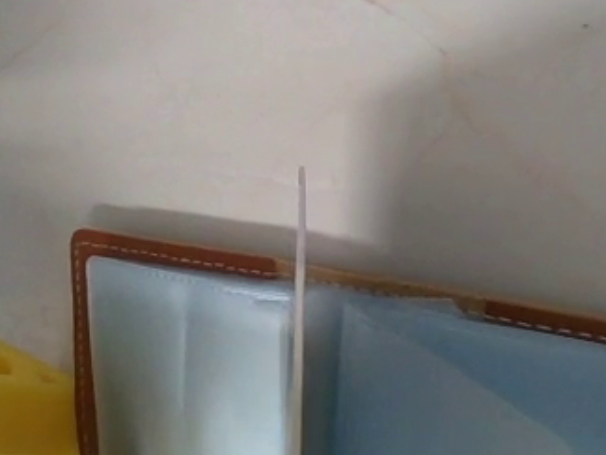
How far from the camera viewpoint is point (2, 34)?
0.196 m

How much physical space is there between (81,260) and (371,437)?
8.4 centimetres

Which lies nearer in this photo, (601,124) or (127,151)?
(601,124)

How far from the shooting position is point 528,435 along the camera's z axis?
0.375ft

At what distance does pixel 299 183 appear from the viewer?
0.142m

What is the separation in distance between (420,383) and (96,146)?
0.326 feet

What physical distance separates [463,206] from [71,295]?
109 mm

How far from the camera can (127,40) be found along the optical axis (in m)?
0.167

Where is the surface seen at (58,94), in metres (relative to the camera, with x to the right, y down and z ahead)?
(-0.061, -0.033, 0.183)

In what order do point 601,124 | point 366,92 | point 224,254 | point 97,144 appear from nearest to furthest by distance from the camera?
1. point 601,124
2. point 366,92
3. point 224,254
4. point 97,144

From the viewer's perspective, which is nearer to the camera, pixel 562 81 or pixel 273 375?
pixel 562 81

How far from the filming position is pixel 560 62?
113mm

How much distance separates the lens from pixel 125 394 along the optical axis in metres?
0.159

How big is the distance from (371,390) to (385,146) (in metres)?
0.043

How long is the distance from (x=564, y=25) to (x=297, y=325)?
0.201 feet

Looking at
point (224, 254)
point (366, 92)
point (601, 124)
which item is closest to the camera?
point (601, 124)

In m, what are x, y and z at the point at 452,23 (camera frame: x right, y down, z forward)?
(0.024, -0.033, 0.123)

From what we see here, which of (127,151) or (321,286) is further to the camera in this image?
(127,151)

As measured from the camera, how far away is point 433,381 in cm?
12.1

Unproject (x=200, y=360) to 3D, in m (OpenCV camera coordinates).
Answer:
(-0.020, 0.027, 0.144)

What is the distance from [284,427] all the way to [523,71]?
7.3 cm

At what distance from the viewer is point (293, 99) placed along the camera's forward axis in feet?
0.466

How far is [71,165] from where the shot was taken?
0.599 feet
